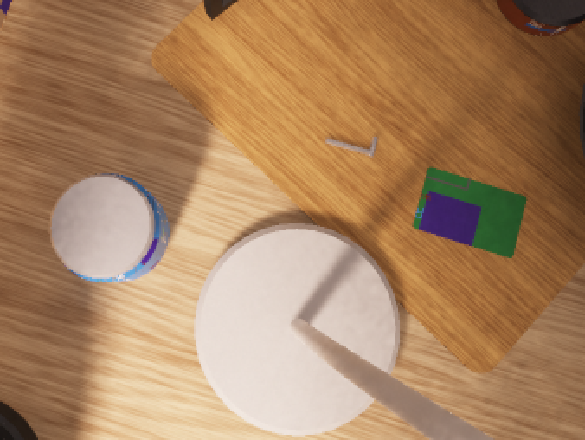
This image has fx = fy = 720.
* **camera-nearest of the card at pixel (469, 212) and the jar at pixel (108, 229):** the jar
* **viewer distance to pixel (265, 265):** 58 cm
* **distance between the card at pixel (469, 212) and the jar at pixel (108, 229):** 30 cm
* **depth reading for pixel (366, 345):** 58 cm
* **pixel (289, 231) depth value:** 58 cm
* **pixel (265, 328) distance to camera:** 58 cm
